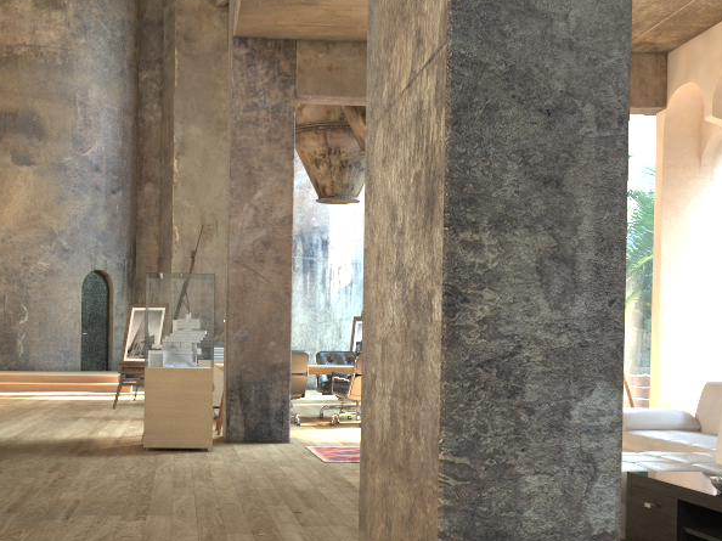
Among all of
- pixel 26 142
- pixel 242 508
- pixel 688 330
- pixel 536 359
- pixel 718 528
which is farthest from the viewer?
pixel 26 142

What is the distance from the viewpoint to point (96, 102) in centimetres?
2386

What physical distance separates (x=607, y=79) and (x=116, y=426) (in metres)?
9.95

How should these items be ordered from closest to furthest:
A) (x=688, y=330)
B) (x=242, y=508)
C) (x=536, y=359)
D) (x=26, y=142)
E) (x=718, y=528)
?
(x=536, y=359)
(x=718, y=528)
(x=242, y=508)
(x=688, y=330)
(x=26, y=142)

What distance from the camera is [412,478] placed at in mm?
2803

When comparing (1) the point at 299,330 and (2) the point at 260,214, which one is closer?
(2) the point at 260,214

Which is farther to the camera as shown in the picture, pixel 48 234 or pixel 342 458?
pixel 48 234

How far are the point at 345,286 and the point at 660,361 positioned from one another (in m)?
14.1

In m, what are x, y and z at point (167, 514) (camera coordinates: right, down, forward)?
(-1.04, 1.31, 5.57)

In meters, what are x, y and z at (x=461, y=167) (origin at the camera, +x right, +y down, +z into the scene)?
(0.23, -0.24, 2.58)

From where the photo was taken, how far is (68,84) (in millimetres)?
23437

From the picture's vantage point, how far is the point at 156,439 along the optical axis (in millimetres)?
9004

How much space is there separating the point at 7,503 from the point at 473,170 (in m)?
4.20

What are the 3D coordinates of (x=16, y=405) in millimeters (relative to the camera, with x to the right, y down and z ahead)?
(-5110, 1988, 15380)

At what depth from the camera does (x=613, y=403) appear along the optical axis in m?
2.61

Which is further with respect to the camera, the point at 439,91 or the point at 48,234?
the point at 48,234

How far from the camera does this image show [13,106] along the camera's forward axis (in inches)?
904

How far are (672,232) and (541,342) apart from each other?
346 inches

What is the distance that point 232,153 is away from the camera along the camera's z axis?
10220 millimetres

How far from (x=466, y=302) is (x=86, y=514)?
3598mm

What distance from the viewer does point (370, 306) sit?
351cm

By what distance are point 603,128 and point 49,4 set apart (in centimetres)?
2263

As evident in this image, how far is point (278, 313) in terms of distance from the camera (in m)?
10.2
